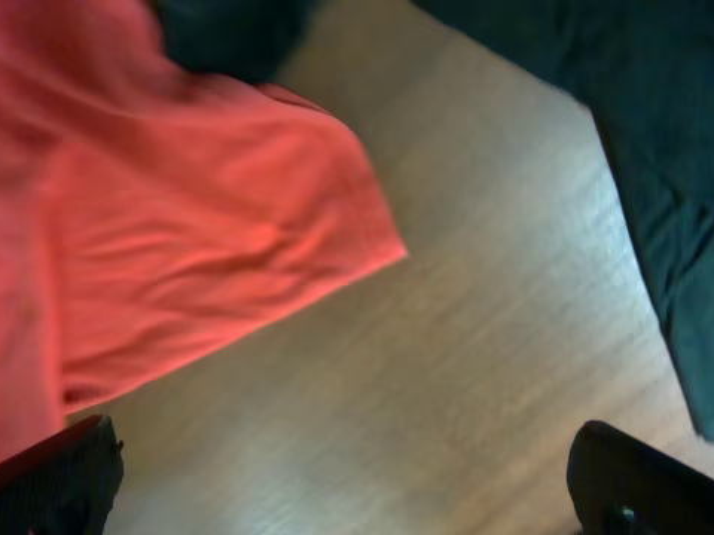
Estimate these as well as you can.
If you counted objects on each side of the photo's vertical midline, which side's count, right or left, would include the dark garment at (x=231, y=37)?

Left

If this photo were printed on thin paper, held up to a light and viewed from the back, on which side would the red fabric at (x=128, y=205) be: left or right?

Right

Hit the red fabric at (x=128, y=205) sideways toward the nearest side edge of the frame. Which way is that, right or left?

Left

